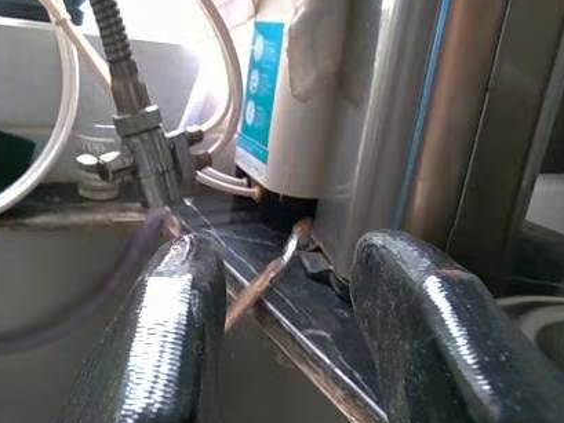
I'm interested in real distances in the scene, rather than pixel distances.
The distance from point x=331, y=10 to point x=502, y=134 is 13.0 cm.
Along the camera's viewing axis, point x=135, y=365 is 6.1 cm out.
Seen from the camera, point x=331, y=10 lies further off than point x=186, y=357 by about 28.4 cm.
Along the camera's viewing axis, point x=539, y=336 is 25.4 cm out.
